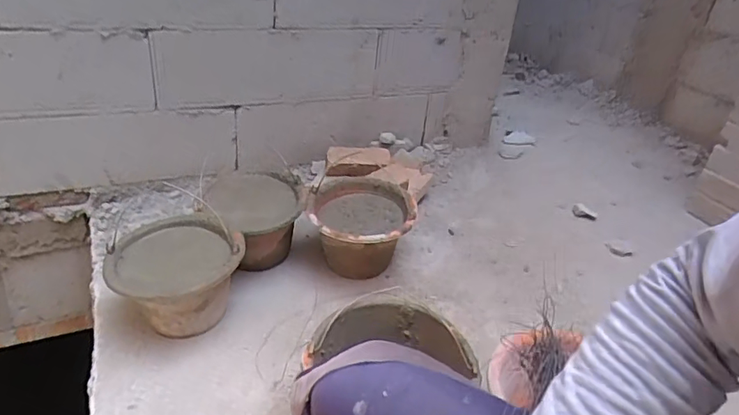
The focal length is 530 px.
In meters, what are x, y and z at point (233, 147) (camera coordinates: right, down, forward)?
(-0.393, -0.172, 1.518)

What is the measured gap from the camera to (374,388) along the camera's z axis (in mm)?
442

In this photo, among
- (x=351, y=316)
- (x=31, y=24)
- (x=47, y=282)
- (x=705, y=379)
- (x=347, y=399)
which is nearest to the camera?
(x=705, y=379)

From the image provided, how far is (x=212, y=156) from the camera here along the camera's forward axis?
59.25 inches

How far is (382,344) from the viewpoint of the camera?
0.493 metres

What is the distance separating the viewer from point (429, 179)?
5.135ft

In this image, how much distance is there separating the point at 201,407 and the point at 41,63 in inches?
34.08

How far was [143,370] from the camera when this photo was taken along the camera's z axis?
98.9 centimetres

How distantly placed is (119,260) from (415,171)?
2.721 feet

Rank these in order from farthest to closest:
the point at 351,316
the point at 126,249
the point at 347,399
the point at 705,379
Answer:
the point at 126,249 > the point at 351,316 > the point at 347,399 > the point at 705,379

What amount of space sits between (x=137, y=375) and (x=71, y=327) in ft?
2.634

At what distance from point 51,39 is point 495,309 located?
1168mm

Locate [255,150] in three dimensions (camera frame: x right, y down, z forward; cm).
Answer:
(-33.4, -16.6, 154.2)

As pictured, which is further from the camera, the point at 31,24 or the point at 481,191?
the point at 481,191

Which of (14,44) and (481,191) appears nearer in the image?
(14,44)

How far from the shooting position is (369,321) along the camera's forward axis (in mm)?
838

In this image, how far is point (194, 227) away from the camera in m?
1.108

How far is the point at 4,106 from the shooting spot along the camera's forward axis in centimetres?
121.6

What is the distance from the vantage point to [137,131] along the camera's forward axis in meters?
1.380

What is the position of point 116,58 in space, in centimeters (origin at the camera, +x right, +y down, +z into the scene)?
(-60.6, -35.9, 126.3)

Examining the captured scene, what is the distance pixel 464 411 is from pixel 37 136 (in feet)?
4.166

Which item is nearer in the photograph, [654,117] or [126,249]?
[126,249]

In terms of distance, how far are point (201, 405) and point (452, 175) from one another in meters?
1.065
